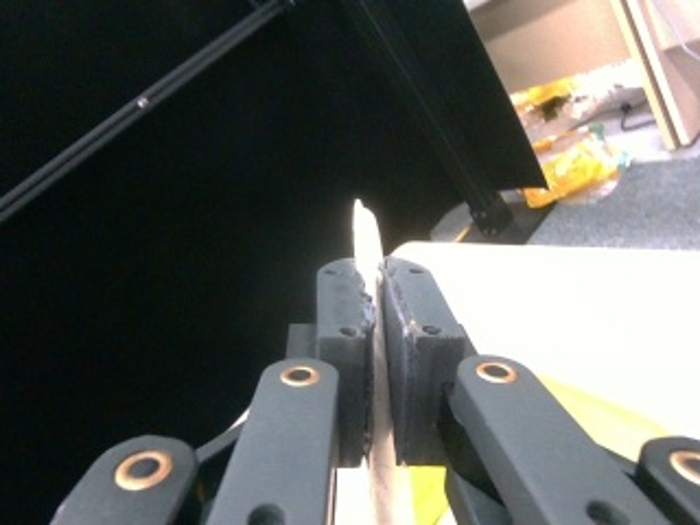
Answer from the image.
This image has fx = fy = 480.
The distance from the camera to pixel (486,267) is 21.0 inches.
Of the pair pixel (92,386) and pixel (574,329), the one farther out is pixel (92,386).
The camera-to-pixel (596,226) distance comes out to 57.7 inches.
